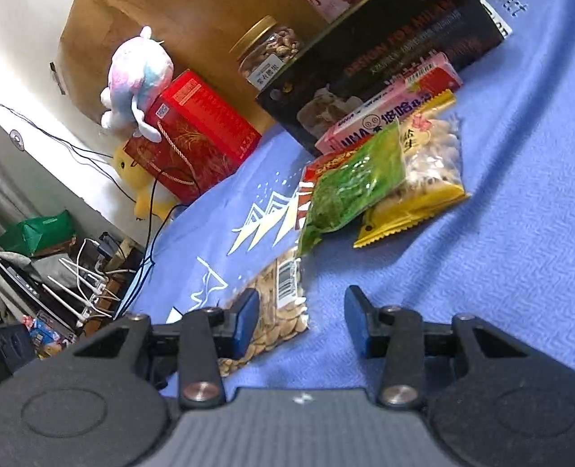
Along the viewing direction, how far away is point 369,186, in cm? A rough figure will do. 17 cm
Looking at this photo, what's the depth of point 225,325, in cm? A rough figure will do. 10 cm
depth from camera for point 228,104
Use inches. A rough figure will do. 23 in
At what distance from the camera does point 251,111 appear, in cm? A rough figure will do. 60 cm
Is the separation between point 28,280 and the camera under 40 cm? no
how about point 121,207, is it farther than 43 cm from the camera yes
